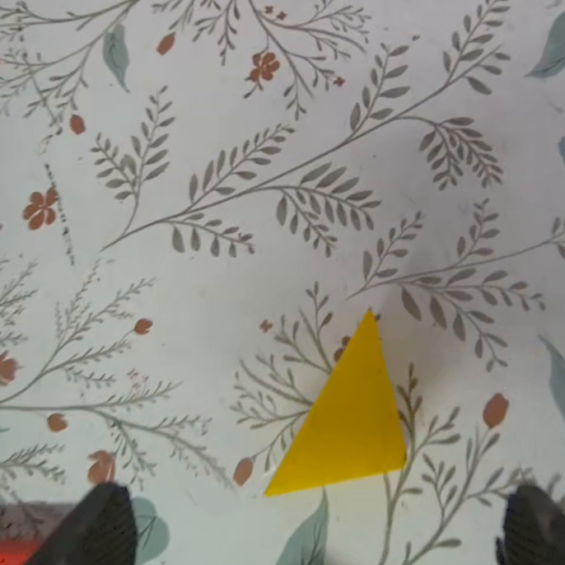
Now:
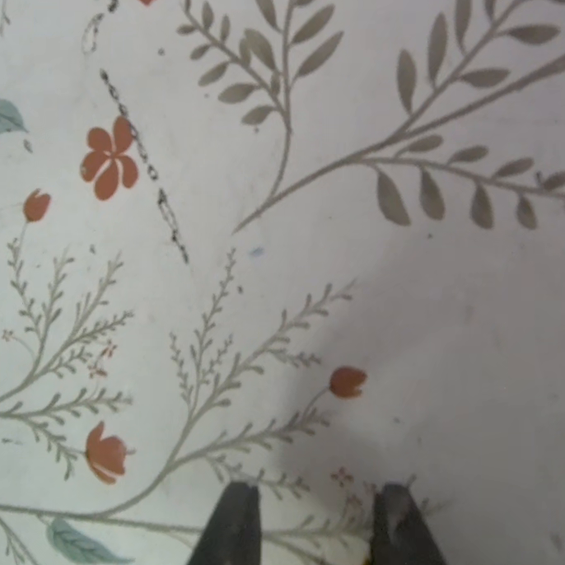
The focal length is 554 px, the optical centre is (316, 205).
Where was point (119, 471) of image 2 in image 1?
[11, 378]
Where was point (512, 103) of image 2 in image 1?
[234, 202]
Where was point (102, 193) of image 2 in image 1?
[33, 226]
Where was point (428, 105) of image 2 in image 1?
[200, 200]
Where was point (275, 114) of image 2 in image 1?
[131, 196]
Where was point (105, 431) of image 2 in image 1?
[7, 356]
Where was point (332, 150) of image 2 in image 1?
[155, 215]
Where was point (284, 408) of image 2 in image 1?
[109, 340]
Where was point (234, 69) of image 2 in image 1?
[115, 172]
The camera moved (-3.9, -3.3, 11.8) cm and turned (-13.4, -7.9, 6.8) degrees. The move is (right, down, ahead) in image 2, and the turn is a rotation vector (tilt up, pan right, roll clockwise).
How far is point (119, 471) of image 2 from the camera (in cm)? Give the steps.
Same point in image 1: (11, 378)
Lens distortion: small, but non-square pixels can throw off triangulation
Depth ≈ 12.1 cm
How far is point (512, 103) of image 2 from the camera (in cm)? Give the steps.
Same point in image 1: (234, 202)
Lens distortion: small, but non-square pixels can throw off triangulation
Depth ≈ 9.5 cm
